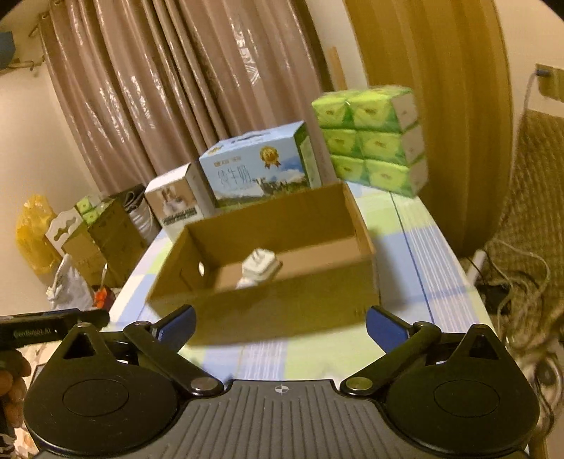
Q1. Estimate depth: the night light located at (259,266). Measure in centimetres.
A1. 50.6 cm

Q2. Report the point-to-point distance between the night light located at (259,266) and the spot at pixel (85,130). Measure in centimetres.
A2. 195.9 cm

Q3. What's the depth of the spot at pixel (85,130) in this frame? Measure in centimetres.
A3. 146.4 cm

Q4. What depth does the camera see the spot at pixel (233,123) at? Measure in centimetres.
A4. 141.1 cm

